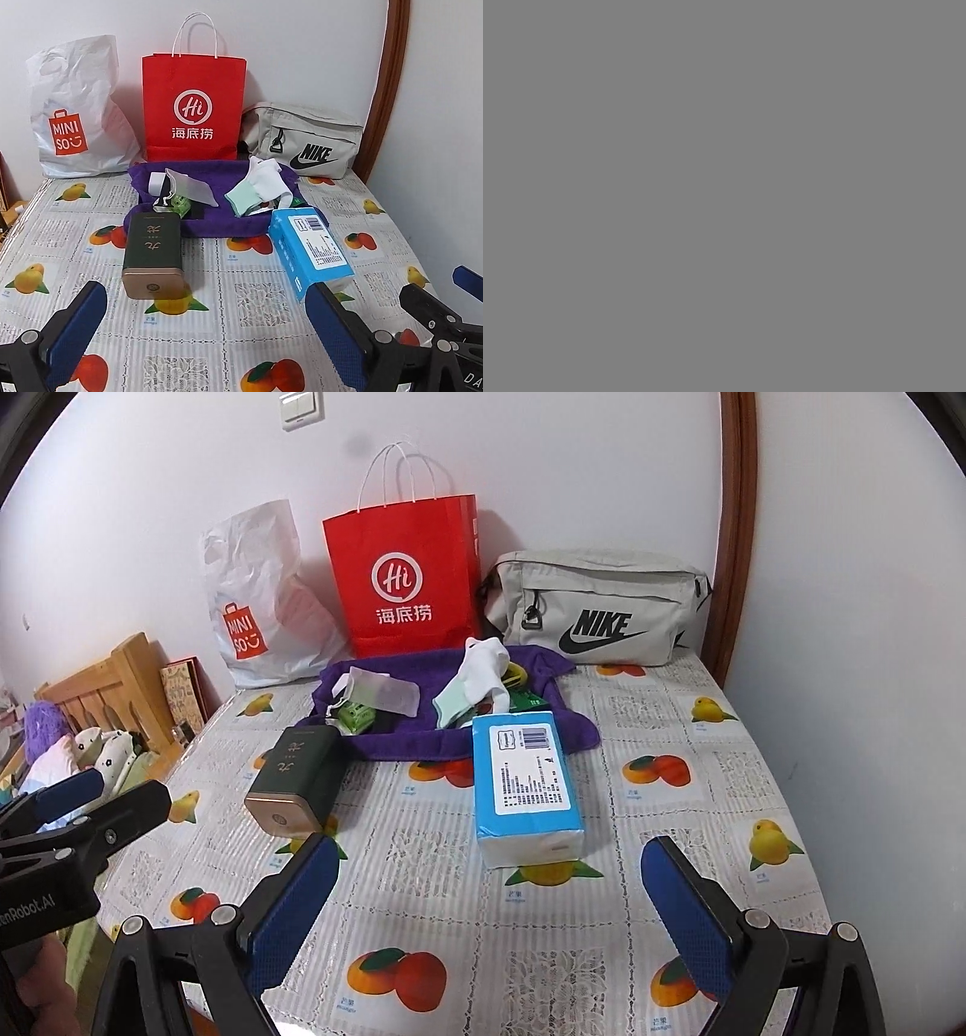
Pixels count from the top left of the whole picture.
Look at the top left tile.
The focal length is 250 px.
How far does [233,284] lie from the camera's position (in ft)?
1.205

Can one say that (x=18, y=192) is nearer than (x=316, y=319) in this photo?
No

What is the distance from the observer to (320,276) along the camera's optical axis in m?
0.333

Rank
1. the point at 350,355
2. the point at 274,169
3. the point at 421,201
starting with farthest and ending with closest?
the point at 421,201, the point at 274,169, the point at 350,355

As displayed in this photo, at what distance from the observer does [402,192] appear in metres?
0.696

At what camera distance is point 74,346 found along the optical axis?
64 mm

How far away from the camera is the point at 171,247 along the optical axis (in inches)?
12.77

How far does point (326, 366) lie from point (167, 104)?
0.579 metres

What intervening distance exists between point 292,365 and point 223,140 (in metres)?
0.494

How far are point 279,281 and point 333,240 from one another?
4.48 inches

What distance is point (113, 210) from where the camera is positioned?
44.8 cm

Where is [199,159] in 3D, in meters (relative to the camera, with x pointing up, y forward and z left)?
(0.092, 0.613, 0.103)

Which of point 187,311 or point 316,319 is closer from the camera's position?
point 316,319

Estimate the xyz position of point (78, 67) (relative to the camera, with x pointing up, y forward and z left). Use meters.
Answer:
(0.259, 0.359, 0.300)

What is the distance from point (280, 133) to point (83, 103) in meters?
0.460

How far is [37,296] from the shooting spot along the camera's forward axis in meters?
0.261

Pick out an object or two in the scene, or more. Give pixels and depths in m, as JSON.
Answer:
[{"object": "blue tissue pack", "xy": [312, 249], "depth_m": 0.372}, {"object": "purple towel", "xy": [210, 179], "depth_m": 0.579}, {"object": "grey Nike bag", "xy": [304, 143], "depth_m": 0.621}, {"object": "red paper bag", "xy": [194, 110], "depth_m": 0.541}, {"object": "white Miniso bag", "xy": [76, 115], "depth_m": 0.402}, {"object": "dark green box", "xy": [152, 253], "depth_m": 0.309}]

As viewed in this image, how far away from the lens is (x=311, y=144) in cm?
62.5
